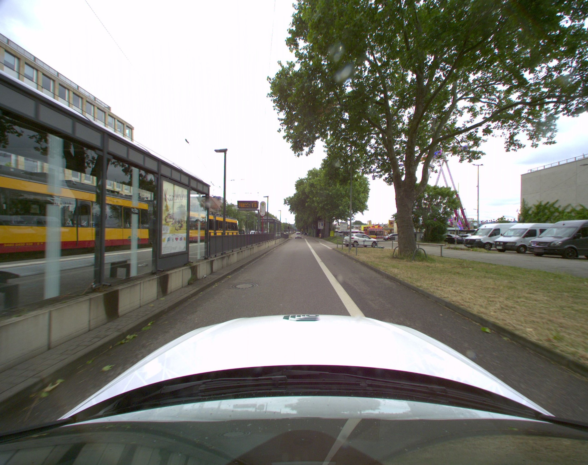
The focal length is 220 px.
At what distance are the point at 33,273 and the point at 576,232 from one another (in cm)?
2373

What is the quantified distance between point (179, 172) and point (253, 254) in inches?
358

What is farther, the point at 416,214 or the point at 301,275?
the point at 416,214

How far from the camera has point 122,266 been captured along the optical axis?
451 cm

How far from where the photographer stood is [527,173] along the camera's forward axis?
1775 inches

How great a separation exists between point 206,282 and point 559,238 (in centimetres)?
2109

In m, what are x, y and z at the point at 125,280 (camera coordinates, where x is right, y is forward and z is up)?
(-3.34, 4.24, -0.94)

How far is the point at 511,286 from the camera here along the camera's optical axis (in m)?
5.57

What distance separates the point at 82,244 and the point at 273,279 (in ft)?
35.4

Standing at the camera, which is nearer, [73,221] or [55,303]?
[55,303]

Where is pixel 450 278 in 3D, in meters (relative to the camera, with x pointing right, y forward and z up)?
(4.70, 6.77, -1.42)

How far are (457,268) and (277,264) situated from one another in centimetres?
725

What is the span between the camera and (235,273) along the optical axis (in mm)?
8593

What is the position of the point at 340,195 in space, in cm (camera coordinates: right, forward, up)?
(690, 3596, 578)

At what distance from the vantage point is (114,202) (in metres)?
13.2

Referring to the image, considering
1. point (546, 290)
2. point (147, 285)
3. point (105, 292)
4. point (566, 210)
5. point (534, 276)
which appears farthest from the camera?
point (566, 210)

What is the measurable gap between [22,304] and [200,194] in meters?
5.01

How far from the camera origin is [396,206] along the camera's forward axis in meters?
12.8

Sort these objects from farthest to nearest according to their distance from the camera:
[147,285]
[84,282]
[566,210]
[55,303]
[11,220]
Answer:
[566,210]
[11,220]
[147,285]
[84,282]
[55,303]

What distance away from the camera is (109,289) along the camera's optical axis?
11.9 ft

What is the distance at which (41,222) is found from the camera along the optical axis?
11.5 m

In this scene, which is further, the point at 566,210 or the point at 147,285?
the point at 566,210

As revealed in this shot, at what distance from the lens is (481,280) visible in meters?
6.30
